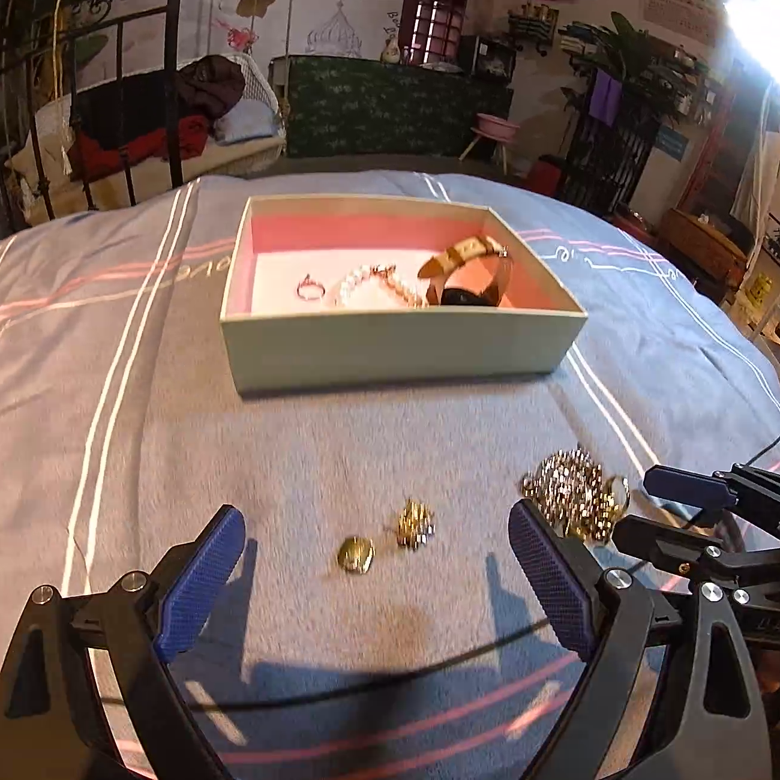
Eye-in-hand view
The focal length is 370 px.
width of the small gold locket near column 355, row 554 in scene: 1.4 cm
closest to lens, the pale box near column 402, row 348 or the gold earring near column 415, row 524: the gold earring
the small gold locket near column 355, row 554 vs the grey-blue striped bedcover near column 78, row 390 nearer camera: the small gold locket
